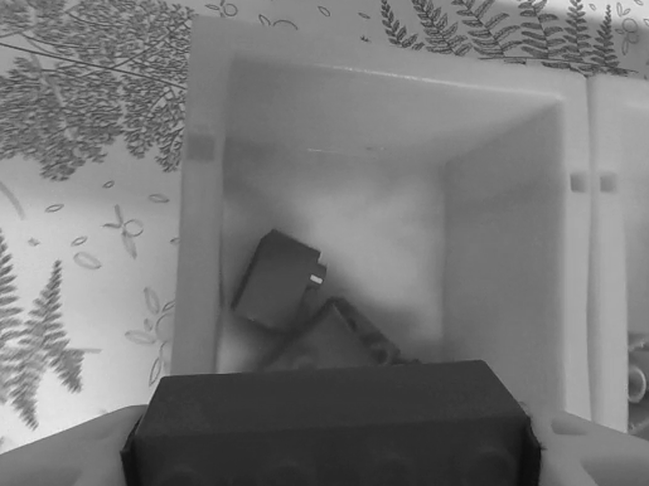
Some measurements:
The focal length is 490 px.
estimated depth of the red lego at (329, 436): 74 mm
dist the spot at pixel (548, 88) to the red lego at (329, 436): 126 mm
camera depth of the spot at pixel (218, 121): 126 mm
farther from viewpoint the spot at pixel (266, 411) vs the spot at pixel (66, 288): The spot at pixel (66, 288)
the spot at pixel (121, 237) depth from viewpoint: 191 mm
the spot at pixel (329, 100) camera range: 157 mm
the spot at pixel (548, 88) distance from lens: 149 mm
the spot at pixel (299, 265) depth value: 172 mm
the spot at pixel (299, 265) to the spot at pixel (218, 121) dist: 63 mm
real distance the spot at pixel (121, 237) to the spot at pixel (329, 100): 98 mm
